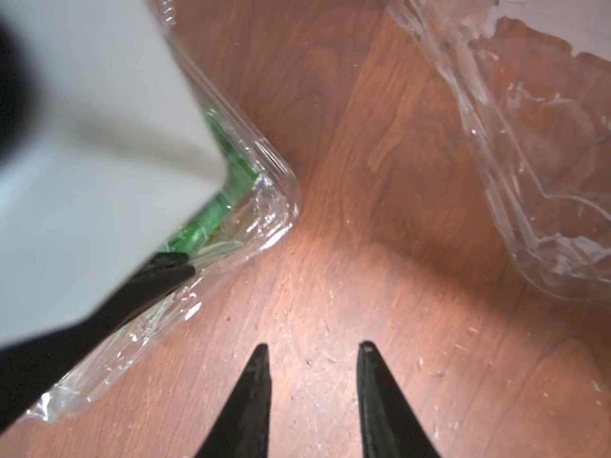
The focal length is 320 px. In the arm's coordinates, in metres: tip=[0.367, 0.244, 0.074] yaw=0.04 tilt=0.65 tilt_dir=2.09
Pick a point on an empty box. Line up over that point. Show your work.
Empty box: at (591, 124)
Spot straight below the gripper: (367, 312)
Offset right in the picture ≈ 0.091 m
Offset up in the picture ≈ 0.076 m
Picture right, in the arm's axes = (cos(yaw), sin(yaw)) = (cos(0.04), sin(0.04)) = (0.999, 0.040)
Picture up, in the arm's axes = (-sin(yaw), cos(yaw)) = (-0.040, 0.999)
Move = offset right · picture right + offset up · picture up = 0.091 · (0.999, 0.040) + 0.076 · (-0.040, 0.999) = (0.088, 0.080) m
Target = tip + move = (0.367, 0.244) + (0.088, 0.080) = (0.455, 0.324) m
Distance to move = √(0.088² + 0.080²) = 0.119 m
Lined up before moving (within 0.02 m)? 0.119 ≥ 0.02, so no
